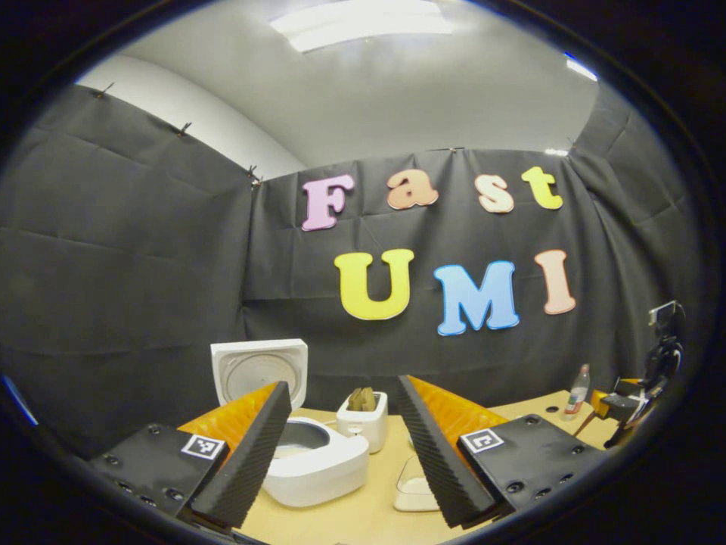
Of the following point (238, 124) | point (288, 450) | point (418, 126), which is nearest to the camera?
point (288, 450)

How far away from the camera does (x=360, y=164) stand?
127.3 cm

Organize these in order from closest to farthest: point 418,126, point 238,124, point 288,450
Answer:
point 288,450 < point 238,124 < point 418,126

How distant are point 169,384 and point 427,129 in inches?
131.96

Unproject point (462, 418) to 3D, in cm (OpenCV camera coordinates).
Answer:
(5.0, 7.7, 8.7)

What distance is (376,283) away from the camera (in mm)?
1049

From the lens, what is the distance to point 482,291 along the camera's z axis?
0.92 meters

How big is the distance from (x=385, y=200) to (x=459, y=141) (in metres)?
2.22

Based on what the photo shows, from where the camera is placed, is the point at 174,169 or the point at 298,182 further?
the point at 298,182

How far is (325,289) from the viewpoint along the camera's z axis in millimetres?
1096

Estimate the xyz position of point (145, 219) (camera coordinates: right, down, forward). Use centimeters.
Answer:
(-86.4, -25.5, 65.3)

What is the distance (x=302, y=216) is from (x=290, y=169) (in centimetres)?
223.9

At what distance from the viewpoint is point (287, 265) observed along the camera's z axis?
3.908 feet

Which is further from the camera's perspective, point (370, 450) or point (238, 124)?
point (238, 124)

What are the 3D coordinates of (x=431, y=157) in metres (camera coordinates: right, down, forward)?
(0.396, -0.719, 1.160)

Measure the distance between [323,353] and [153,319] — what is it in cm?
75.5

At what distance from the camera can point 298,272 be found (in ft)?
3.82

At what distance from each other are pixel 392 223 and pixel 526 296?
0.72 meters

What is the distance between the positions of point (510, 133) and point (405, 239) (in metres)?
2.54

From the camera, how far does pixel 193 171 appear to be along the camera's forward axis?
91.6cm

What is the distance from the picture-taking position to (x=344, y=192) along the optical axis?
123.8 cm

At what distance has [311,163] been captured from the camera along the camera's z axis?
3217mm

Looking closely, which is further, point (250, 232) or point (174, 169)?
point (250, 232)
